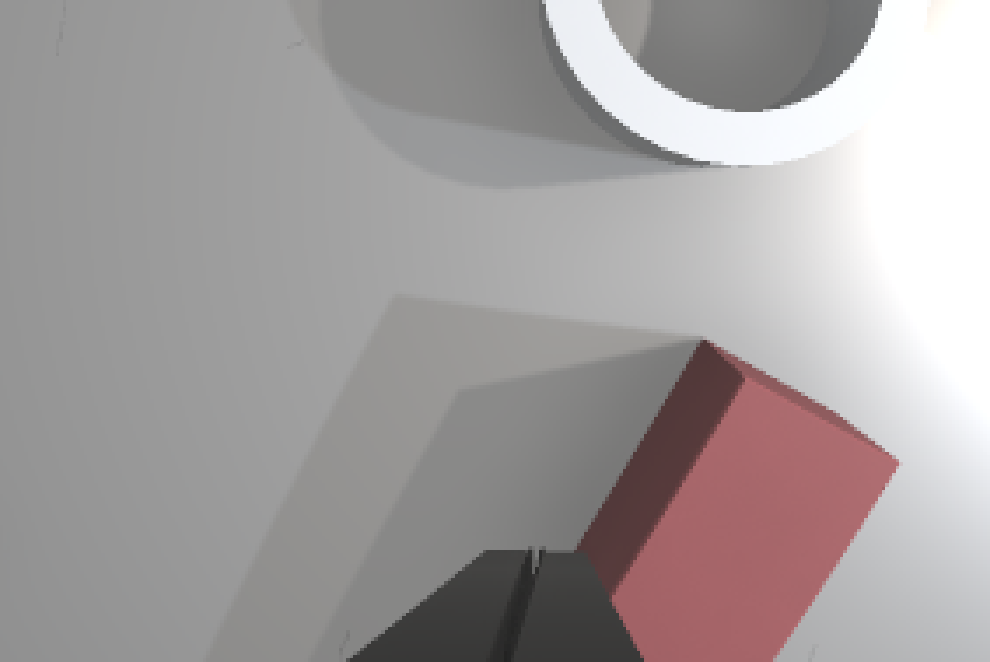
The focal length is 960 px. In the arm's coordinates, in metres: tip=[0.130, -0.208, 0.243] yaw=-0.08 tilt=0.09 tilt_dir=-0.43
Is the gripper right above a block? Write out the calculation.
Block: pixel (729, 530)
Spot straight below the gripper: (531, 359)
Gap right in the picture ≈ 0.049 m
Gap up in the picture ≈ -0.034 m
Picture right, in the arm's axes = (cos(yaw), sin(yaw)) = (cos(-0.08), sin(-0.08)) = (0.997, -0.080)
Picture up, in the arm's axes = (-sin(yaw), cos(yaw)) = (0.080, 0.997)
Move = gap right × picture right + gap up × picture up = 0.049 × (0.997, -0.080) + (-0.034) × (0.080, 0.997) = (0.046, -0.038) m
Target = tip + move = (0.130, -0.208) + (0.046, -0.038) = (0.176, -0.246) m
Length of the move = √(0.046² + (-0.038)²) = 0.060 m
Lined up (within 0.02 m)? 0.060 ≥ 0.02, so no
